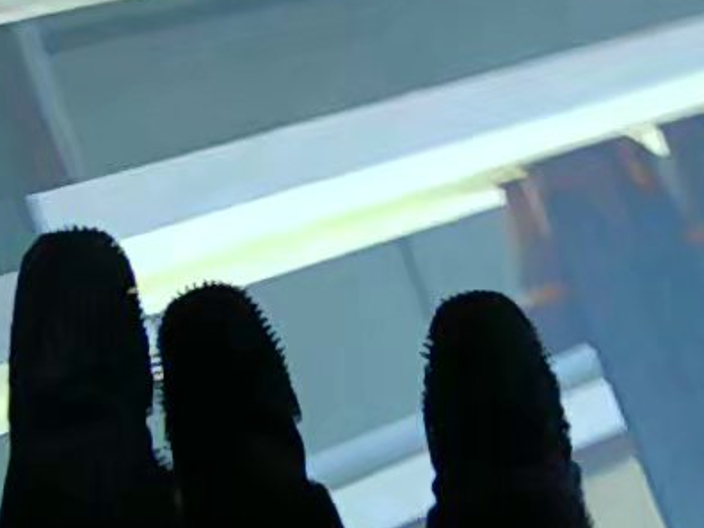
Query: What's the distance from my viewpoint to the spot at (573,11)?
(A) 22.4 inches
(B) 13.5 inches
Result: A
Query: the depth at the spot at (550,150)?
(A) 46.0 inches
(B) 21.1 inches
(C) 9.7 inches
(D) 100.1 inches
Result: B
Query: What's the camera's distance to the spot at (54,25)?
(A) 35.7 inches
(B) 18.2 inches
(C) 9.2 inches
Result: B
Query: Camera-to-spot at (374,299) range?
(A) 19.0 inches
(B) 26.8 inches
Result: A
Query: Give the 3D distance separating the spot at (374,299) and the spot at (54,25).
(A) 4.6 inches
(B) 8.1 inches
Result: B
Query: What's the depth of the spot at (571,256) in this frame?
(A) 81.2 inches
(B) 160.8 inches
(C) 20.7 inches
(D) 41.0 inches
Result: C
